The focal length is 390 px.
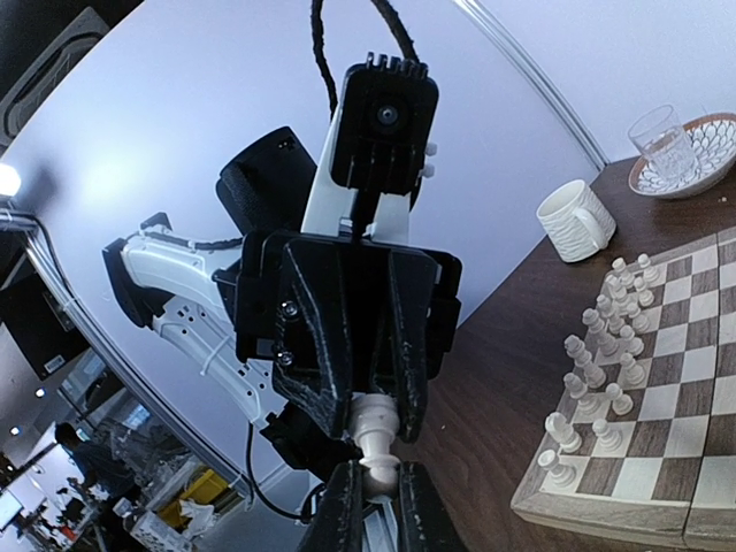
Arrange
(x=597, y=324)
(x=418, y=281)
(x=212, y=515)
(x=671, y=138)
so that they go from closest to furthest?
(x=418, y=281) < (x=597, y=324) < (x=671, y=138) < (x=212, y=515)

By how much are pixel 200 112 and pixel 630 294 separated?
28.07 inches

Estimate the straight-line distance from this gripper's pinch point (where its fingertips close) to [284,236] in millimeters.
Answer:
103

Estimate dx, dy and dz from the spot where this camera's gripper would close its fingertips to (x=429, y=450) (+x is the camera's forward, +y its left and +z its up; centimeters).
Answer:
(34.1, -6.5, -15.8)

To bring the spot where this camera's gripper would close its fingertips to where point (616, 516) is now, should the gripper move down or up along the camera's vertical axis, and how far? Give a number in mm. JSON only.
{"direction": "down", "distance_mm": 97}

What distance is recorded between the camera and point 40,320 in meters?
0.625

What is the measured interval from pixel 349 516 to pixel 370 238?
127mm

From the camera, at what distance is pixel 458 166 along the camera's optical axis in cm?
70.8

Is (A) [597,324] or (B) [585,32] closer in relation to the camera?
(A) [597,324]

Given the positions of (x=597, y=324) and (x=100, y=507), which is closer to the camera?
(x=597, y=324)

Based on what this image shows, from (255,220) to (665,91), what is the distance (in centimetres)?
67.2

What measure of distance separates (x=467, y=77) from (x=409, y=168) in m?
0.683

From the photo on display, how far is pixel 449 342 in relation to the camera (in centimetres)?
19.3

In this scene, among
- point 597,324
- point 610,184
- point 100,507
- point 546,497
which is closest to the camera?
point 546,497

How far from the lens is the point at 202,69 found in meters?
0.613

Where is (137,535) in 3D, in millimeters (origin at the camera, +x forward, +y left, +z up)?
(540, 458, -508)

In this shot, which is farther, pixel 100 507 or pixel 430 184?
pixel 100 507

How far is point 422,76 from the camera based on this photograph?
12.9cm

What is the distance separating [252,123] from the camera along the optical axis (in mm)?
638

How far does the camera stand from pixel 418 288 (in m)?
0.138

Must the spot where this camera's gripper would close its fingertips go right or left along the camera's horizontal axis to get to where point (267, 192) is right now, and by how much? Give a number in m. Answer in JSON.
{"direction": "left", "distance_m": 0.065}

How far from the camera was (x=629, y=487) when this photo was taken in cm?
18.7

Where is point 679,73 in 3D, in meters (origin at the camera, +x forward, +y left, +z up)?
(0.428, -0.484, 0.317)

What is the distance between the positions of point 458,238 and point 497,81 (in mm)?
350

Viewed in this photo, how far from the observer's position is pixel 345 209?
0.574ft

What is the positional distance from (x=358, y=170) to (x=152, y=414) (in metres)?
0.727

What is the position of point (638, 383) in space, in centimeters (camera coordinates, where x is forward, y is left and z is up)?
(24.9, -20.8, -8.6)
